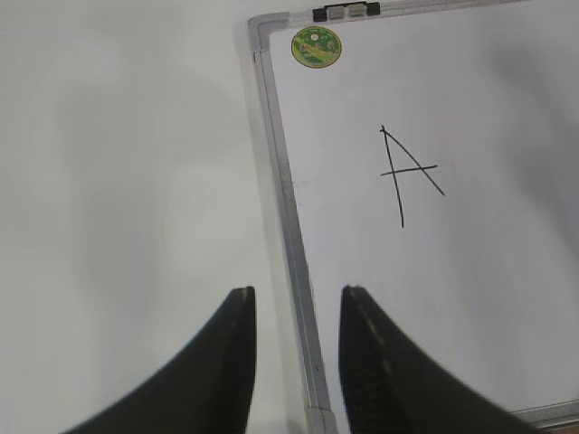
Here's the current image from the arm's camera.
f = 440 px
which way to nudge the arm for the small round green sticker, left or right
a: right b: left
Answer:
a: right
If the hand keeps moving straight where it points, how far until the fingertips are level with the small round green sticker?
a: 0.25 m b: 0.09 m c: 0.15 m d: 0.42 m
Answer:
d: 0.42 m
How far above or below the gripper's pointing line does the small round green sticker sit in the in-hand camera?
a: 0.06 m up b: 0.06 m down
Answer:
a: 0.06 m up
